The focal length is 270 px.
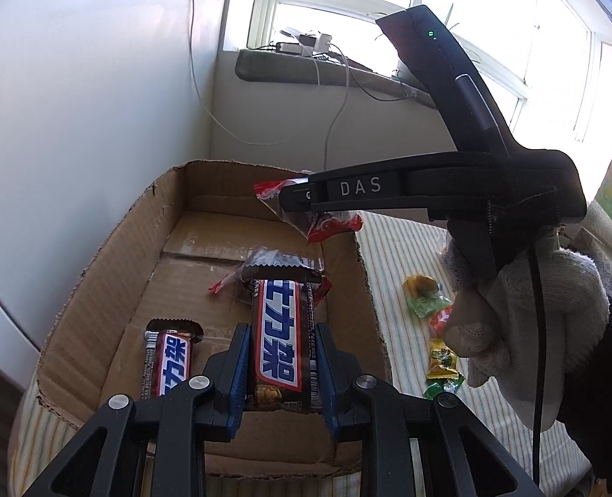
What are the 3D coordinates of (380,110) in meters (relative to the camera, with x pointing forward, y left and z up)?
(0.579, -0.185, 0.332)

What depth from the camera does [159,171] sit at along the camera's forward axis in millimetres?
369

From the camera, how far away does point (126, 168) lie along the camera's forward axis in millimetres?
266

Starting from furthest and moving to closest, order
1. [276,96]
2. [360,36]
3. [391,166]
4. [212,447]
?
[360,36] → [276,96] → [212,447] → [391,166]

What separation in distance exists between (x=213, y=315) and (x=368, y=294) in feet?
0.370

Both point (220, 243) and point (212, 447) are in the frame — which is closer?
point (212, 447)

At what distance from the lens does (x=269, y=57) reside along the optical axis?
50.1 cm

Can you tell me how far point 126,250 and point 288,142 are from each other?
0.538 m

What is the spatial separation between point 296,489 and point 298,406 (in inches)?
3.21

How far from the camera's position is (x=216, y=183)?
0.896 ft

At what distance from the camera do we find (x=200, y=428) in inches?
2.29

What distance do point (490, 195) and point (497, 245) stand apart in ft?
0.070

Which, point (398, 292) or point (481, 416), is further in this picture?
point (398, 292)

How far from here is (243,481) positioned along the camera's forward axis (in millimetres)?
107

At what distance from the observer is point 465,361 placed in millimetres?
207

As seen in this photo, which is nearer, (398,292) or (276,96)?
(398,292)

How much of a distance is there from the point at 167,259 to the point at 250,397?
0.177m

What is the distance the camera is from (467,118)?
8.1cm

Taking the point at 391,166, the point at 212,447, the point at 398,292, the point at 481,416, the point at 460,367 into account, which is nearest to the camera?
the point at 391,166

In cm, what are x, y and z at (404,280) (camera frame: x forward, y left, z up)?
(27.5, -10.5, -3.3)

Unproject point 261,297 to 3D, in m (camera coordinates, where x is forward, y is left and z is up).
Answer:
(0.113, 0.019, -0.021)

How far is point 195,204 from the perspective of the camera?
0.283 m

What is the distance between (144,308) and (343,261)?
160 mm
